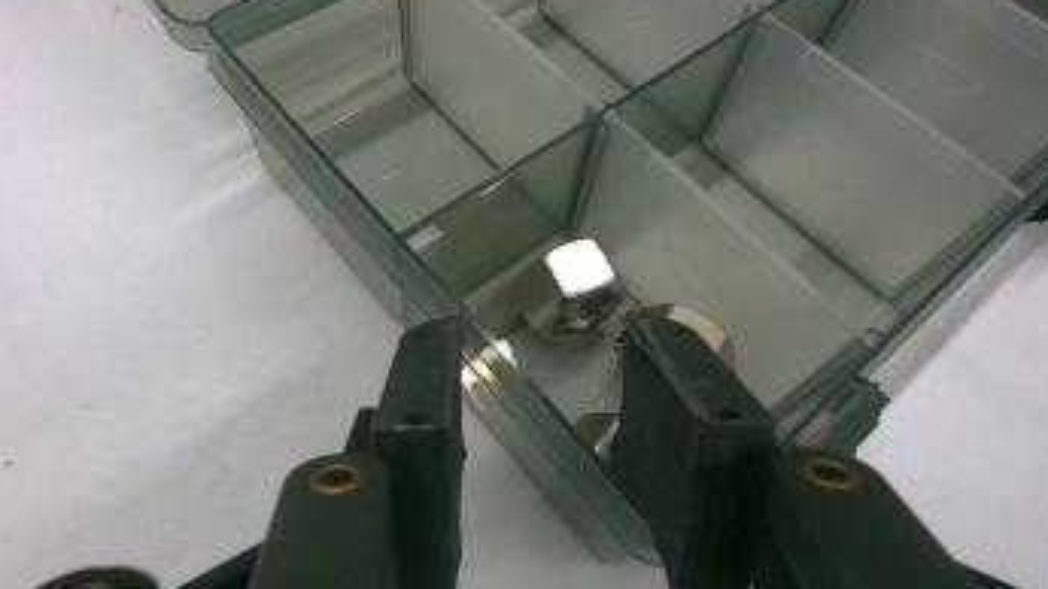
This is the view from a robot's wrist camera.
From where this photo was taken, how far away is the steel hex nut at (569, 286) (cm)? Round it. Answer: The steel hex nut at (569, 286) sits about 12 cm away.
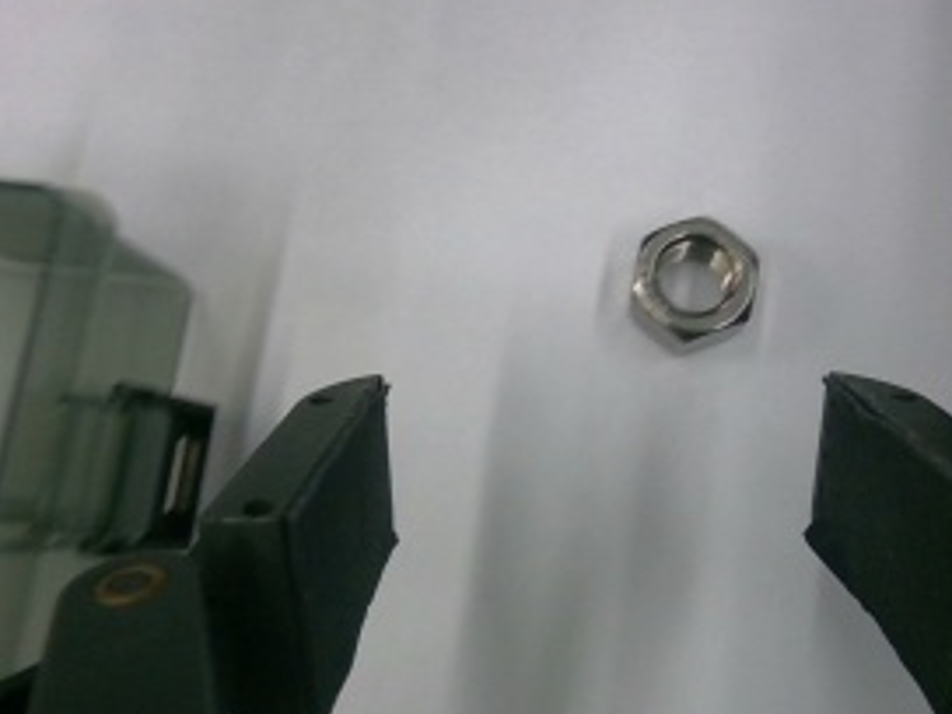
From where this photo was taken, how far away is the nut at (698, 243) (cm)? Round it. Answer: The nut at (698, 243) sits about 14 cm away.
